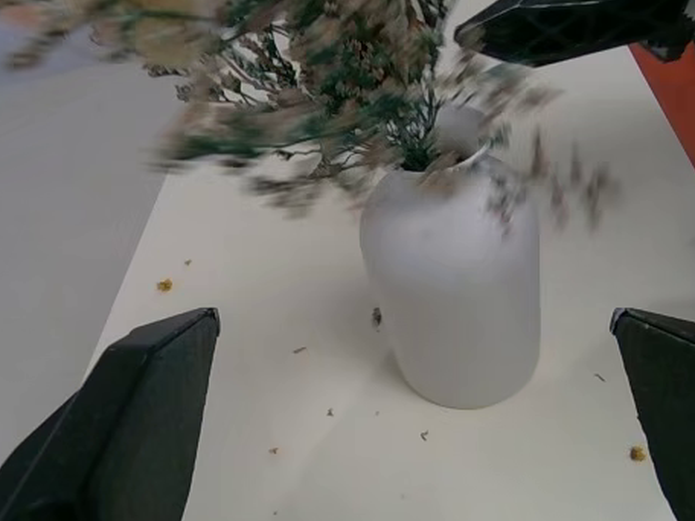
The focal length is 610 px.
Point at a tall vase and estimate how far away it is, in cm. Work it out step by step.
Pixel: (451, 241)
Edge pixels: (373, 287), (539, 236)
Span in the image = √((539 - 373)² + (287 - 236)²) = 174 px
True span ≈ 7.2 cm
Distance = focal length × true span / span in the image = 610 × 7.2 / 174 = 25.2 cm
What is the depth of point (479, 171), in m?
0.228
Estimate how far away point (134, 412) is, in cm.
6.8
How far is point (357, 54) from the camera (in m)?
0.143
